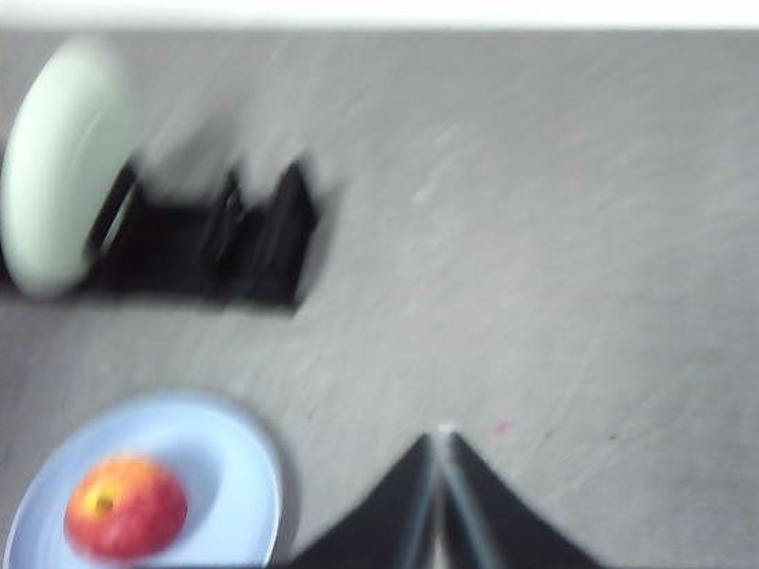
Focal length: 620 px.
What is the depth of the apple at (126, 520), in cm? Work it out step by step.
Physical size ≈ 7.1 cm
Edge pixels: (126, 455), (126, 562)
Size in the image = 562 - 455 = 107 px
Depth = focal length × physical size / size in the image = 620 × 7.1 / 107 = 41.1 cm
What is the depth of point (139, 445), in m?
0.513
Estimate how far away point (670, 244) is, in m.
0.596
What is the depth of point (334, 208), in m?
0.639
